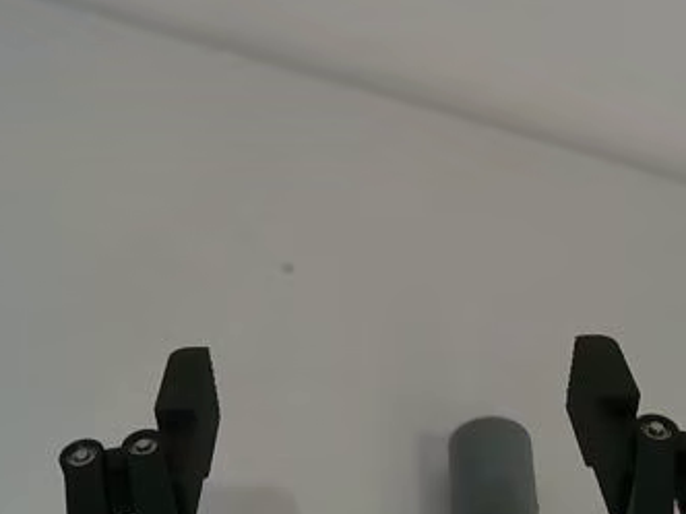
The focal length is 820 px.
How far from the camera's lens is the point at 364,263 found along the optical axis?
16.79 inches

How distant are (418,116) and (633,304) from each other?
0.609 ft

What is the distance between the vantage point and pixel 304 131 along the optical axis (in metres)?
0.50

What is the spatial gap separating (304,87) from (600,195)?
0.20m

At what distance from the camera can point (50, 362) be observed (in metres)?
0.36

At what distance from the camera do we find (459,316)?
396 millimetres

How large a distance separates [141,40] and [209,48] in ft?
0.16

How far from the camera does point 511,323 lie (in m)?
0.39

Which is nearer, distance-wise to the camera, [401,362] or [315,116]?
[401,362]

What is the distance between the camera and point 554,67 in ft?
1.50

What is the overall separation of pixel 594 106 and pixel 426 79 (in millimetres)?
101

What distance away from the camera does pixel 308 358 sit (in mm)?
377

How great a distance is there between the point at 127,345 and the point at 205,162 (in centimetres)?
14.3

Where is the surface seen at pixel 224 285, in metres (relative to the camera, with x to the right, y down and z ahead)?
(-0.059, 0.015, 0.407)

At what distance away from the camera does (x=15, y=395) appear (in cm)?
35.1

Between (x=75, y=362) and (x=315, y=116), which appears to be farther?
(x=315, y=116)

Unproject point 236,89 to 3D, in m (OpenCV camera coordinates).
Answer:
(-0.068, -0.107, 0.525)

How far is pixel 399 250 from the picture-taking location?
0.43m

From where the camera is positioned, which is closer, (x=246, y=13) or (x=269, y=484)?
(x=269, y=484)

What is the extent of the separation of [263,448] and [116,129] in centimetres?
24.2

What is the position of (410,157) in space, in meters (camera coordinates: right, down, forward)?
(0.040, -0.059, 0.489)
